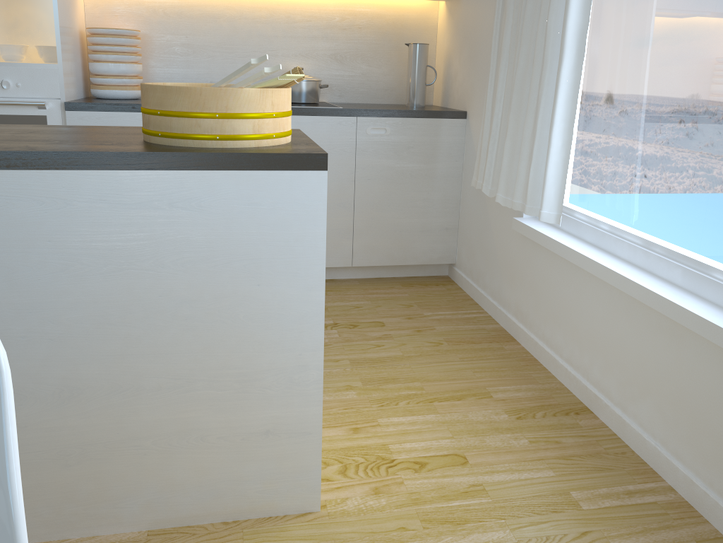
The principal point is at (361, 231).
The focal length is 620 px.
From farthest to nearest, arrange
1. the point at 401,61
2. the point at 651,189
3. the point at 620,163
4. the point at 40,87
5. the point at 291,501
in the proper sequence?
1. the point at 401,61
2. the point at 40,87
3. the point at 620,163
4. the point at 651,189
5. the point at 291,501

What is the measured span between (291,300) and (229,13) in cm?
253

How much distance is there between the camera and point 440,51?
12.2 ft

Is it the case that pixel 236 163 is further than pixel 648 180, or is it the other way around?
pixel 648 180

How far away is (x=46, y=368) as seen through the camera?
4.65ft

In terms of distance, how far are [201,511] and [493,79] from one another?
2134 millimetres

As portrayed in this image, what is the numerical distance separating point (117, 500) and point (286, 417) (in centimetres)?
45

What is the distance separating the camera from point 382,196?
3.36m

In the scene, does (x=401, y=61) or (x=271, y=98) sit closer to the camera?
(x=271, y=98)

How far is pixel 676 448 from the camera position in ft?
5.92

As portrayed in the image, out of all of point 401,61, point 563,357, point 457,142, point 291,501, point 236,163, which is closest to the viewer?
point 236,163

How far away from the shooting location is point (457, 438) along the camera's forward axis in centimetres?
202

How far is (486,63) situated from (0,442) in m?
2.86

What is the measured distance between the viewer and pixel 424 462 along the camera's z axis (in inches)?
74.3

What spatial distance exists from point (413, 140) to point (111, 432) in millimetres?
2247

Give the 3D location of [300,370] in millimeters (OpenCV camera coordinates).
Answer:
(-151, 341, 1546)

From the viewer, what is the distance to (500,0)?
2761mm

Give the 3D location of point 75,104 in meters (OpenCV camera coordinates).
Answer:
(-1.35, -0.60, 2.94)

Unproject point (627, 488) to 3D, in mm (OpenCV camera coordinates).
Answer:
(764, 737, 1796)

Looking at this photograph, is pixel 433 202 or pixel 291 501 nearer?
pixel 291 501

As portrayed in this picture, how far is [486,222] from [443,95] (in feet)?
3.19

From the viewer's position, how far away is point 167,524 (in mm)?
1578

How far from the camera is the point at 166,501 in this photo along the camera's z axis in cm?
156
